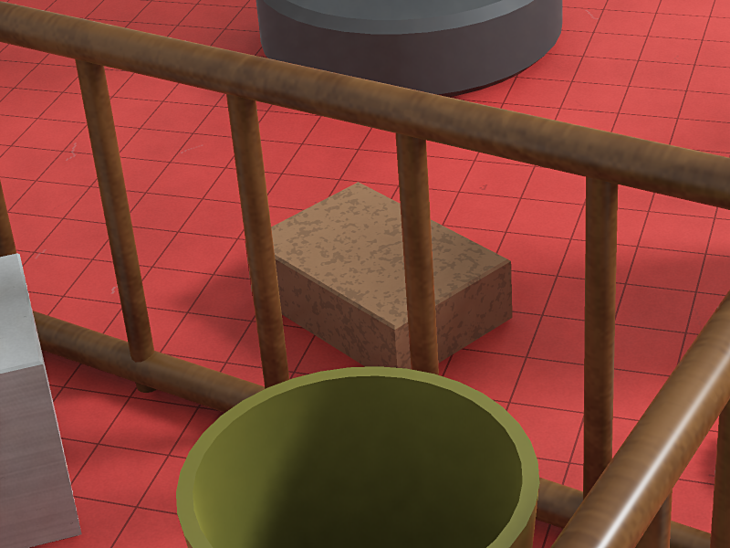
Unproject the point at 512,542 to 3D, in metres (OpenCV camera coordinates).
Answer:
(0.025, 0.045, 0.272)

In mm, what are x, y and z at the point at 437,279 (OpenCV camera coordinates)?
(22, 2, 487)

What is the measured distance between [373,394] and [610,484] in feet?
0.221

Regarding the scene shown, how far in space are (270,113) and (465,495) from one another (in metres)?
0.337

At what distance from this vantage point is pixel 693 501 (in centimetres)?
43.2

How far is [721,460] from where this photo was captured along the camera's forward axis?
321 mm

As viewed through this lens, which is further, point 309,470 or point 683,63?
point 683,63

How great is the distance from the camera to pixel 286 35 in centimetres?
63.7

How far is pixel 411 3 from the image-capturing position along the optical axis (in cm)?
62.4

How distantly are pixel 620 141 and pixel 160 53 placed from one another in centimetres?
12.5

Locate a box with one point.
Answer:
(366, 279)

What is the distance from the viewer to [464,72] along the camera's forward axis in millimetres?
624

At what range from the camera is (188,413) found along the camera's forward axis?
478 mm

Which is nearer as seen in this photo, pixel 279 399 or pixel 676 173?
pixel 279 399

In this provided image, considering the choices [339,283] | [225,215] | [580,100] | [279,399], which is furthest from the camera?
[580,100]

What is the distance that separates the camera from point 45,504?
0.428m

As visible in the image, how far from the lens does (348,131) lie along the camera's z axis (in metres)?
0.615
